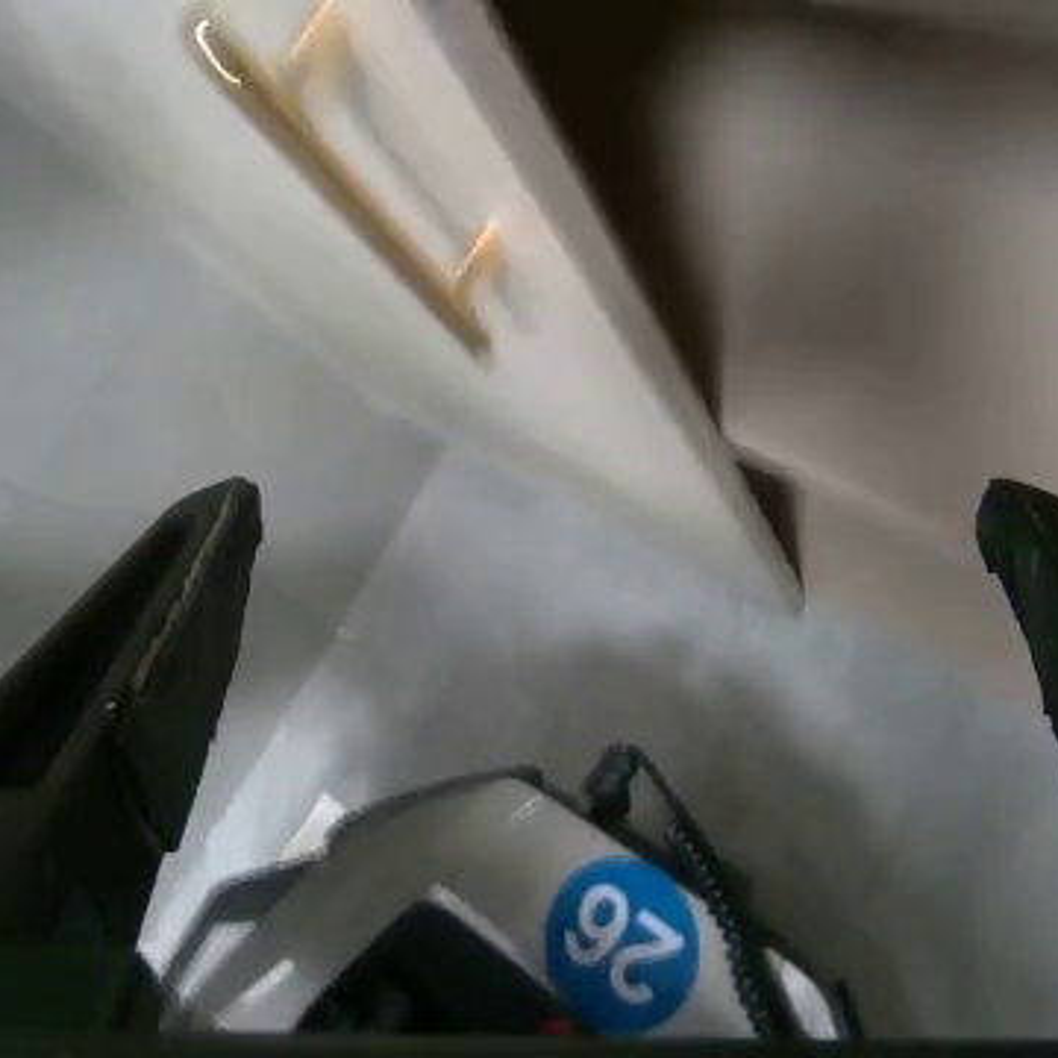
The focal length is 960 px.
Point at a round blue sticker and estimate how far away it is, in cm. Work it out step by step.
Position in the image: (621, 921)
Endpoints: (545, 946), (697, 946)
Size in pixels = 697 - 545 = 152 px
Physical size ≈ 9.6 cm
Depth = focal length × physical size / size in pixels = 960 × 9.6 / 152 = 60.6 cm
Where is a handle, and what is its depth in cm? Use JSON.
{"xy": [260, 89], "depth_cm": 23.9}
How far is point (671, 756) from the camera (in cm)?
84.3
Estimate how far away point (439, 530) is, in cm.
100.1
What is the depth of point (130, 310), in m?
0.678
